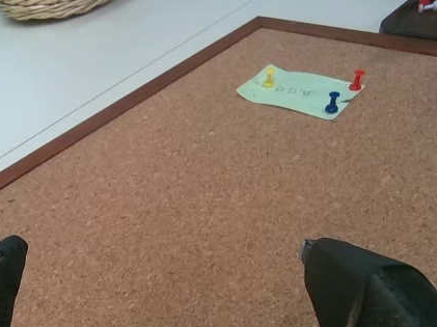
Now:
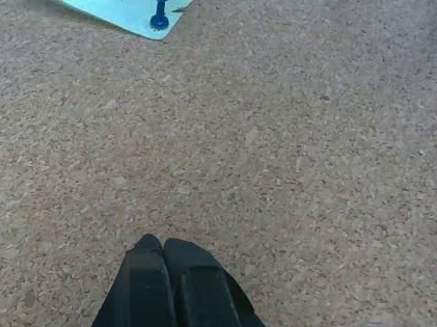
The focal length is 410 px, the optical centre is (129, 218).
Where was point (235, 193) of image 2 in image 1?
[369, 209]
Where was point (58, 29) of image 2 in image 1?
[264, 112]
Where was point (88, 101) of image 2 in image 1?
[282, 155]
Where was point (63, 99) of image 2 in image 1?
[267, 153]
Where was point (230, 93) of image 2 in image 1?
[375, 154]
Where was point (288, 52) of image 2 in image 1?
[423, 129]
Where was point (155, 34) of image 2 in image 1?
[327, 116]
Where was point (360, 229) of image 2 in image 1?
out of view
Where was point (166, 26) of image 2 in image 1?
[336, 111]
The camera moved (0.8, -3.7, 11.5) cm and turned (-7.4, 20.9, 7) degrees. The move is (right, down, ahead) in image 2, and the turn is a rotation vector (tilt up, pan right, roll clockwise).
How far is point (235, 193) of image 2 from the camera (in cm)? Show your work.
In image 1: (369, 209)
Lens distortion: small
Corrected for the turn = (369, 209) rotated by (7.4, -20.9, -7) degrees = (194, 142)
Shift in y = 142 - 193 = -51 px
Pixels from centre = 142 - 218 = -76 px
Depth = (focal length * move down - pixels from centre * move ahead) / shift = (410 * (-3.7) - (-76) * 11.5) / (-51) = (-1517 - (-874)) / (-51) = -643 / (-51) = 12.6 cm
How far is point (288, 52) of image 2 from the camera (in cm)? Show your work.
In image 1: (423, 129)
Lens distortion: too large to triangulate
Depth: about 16.1 cm
